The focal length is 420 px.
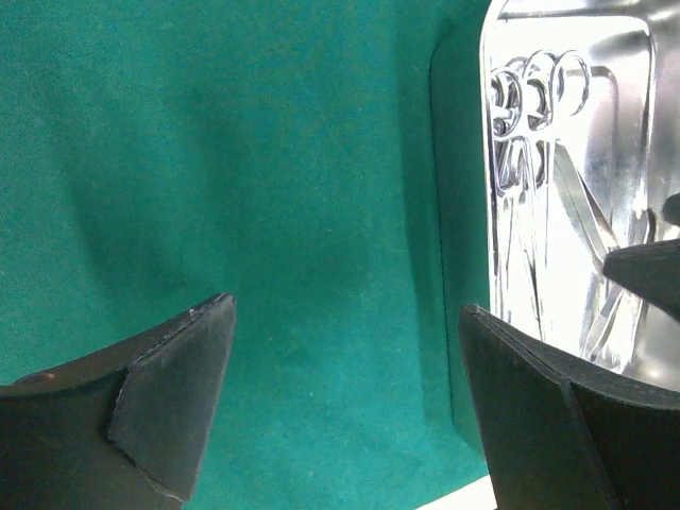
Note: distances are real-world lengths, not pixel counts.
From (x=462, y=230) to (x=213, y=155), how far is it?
11.0 centimetres

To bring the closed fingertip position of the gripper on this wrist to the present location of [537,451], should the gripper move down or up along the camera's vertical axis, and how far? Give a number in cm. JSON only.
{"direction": "down", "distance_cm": 2.3}

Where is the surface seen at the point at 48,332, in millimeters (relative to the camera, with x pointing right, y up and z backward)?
(-105, -26, -145)

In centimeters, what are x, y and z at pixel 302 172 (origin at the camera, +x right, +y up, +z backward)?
(-1.8, 3.5, -16.8)

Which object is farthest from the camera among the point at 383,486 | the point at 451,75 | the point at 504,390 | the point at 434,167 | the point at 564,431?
the point at 383,486

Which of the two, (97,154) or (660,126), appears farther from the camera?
(660,126)

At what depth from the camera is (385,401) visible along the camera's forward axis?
210mm

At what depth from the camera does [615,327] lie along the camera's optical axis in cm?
26.8

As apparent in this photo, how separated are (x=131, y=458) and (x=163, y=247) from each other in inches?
3.45

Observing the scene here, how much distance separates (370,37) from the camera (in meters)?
0.167

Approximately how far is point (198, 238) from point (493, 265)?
121 millimetres

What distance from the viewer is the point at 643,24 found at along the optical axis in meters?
0.219

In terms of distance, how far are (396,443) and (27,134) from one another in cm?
20.8

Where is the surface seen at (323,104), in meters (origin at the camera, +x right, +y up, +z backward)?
(-0.009, 0.061, -0.165)

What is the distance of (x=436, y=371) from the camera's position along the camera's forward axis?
21.9cm

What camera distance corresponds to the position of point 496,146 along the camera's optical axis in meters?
0.196

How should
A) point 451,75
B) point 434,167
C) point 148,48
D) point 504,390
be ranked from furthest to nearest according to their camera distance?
point 434,167 → point 451,75 → point 148,48 → point 504,390

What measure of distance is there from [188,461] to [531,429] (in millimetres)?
88

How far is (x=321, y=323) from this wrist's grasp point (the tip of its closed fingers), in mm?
40

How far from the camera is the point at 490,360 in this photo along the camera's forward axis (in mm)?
116

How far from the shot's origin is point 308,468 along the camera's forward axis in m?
0.200

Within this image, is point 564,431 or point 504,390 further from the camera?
point 504,390

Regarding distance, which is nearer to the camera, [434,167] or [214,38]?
[214,38]

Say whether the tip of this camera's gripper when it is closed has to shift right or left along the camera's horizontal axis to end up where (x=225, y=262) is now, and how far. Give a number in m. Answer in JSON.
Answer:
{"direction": "left", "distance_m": 0.047}

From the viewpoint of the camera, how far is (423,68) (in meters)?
0.179

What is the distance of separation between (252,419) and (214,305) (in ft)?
0.245

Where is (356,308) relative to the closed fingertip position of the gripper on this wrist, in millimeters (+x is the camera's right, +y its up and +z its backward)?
(5, -4, -42)
